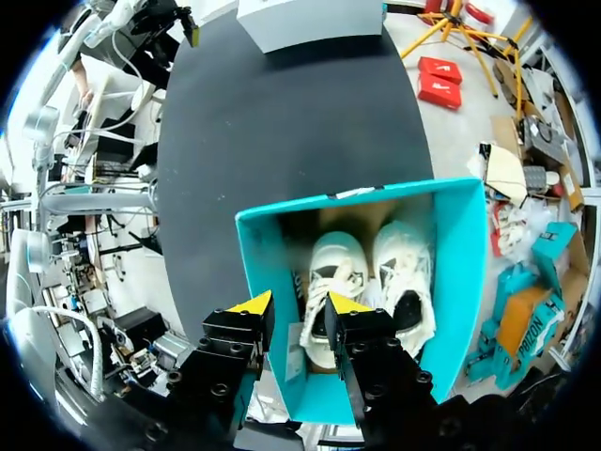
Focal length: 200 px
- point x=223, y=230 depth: 40.9 centimeters
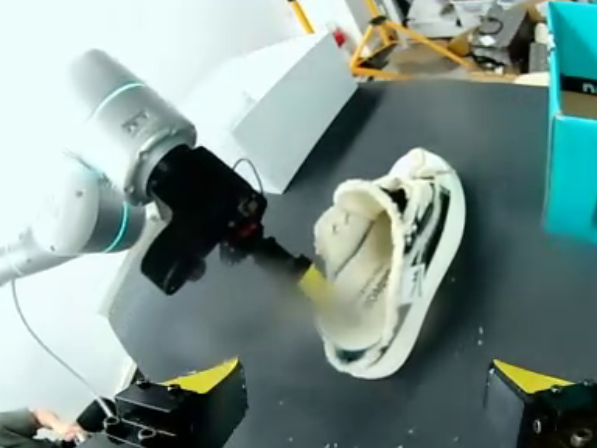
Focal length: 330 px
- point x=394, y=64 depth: 202.3 centimeters
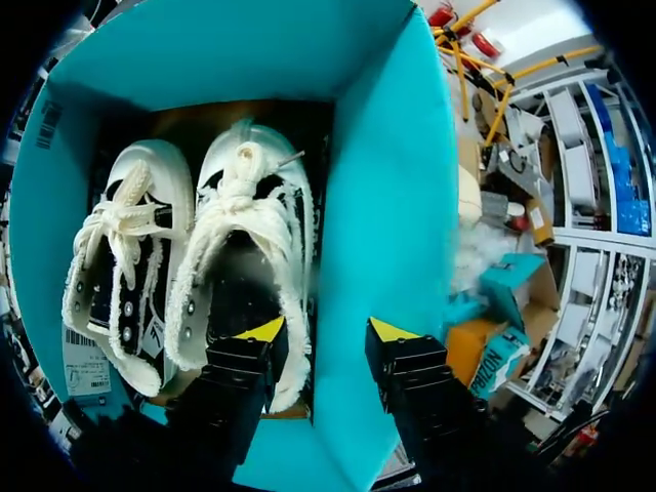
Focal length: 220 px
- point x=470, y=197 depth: 90.2 centimeters
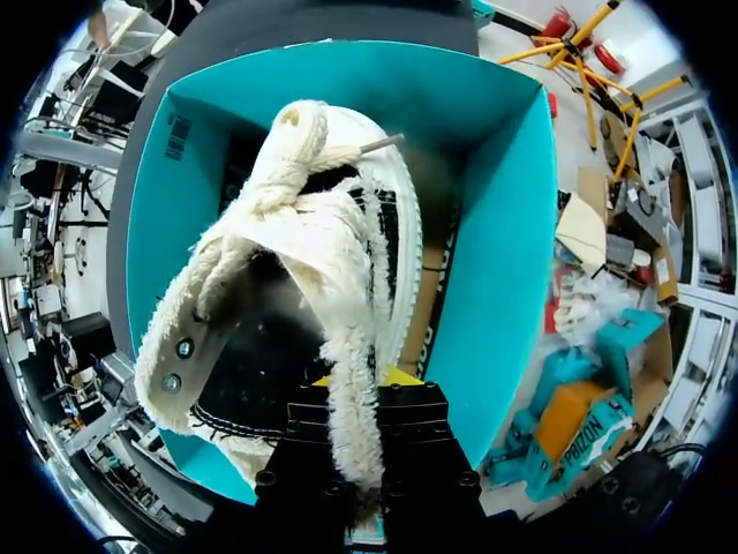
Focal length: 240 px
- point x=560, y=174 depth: 86.0 centimeters
